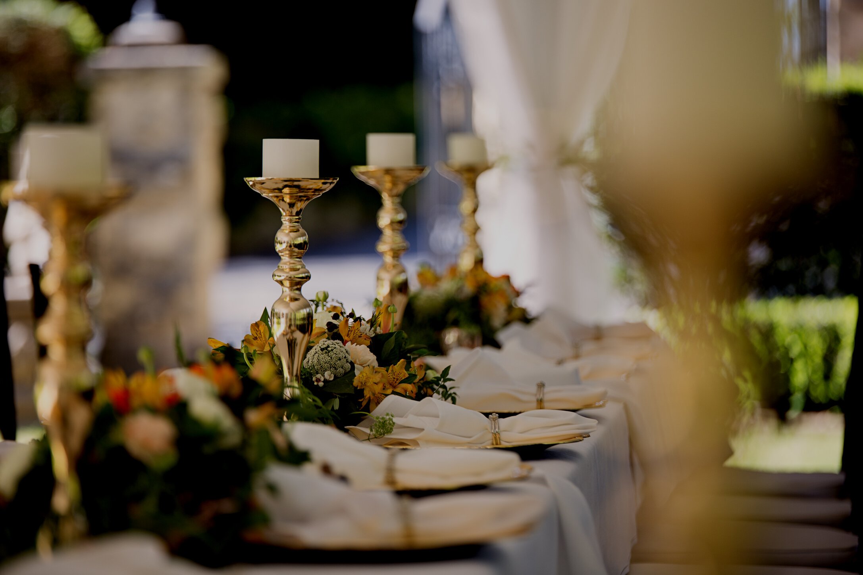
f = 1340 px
(1) What's the camera depth reading for the white pillar candle @ (63,157)? Answer in feet.
Solution: 4.3
(2) I want the one farther from the camera, the floral centerpiece @ (343,364) or the folded white napkin @ (384,514).
Solution: floral centerpiece
(3) what's the real distance the white pillar candle @ (63,157) to point (1,483)
Answer in feet.
Solution: 1.1
(4) Work out how far the gold rimmed plate @ (518,449) is from the gold candlestick @ (291,269). Answer in feet.
Solution: 1.2
(5) Estimate how far the folded white napkin @ (384,514) lies from the floral centerpiece @ (343,364) in the physical scene. Answer in feet.
Solution: 1.4
(6) From the camera, how far is the gold candlestick @ (291,269)? Answer in feet.
Solution: 5.8
